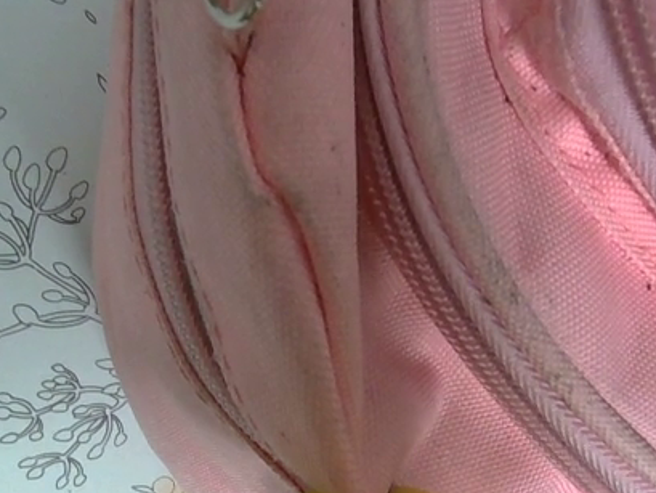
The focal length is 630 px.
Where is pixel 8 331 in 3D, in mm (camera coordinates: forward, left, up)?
(150, 76, -20)

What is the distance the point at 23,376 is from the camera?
0.152 m

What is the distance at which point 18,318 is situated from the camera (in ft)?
0.497

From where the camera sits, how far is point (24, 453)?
15.3 cm

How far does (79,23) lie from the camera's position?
15.7cm

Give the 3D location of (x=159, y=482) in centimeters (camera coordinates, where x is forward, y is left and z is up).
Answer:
(16.8, 4.6, -6.4)

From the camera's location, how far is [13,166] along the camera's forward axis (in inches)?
5.93

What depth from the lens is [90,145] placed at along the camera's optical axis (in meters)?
0.159

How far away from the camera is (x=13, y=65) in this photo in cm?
15.0

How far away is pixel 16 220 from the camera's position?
0.495ft

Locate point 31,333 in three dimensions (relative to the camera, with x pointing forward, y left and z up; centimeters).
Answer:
(15.3, 7.2, -2.1)

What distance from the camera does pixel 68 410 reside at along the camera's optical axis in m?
0.157
